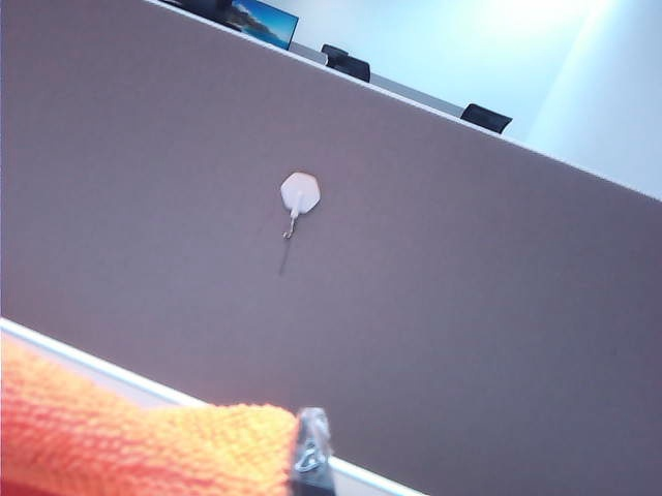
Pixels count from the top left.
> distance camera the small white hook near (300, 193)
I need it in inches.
It's roughly 14.5 in from the lens.
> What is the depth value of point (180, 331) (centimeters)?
Somewhere near 42.7 cm.
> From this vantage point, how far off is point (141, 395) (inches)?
The camera is 18.0 in from point (141, 395).
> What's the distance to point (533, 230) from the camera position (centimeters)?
Close to 34.9 cm.
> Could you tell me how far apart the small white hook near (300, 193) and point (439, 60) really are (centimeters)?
339.7 cm or so.
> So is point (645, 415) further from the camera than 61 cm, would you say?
No.
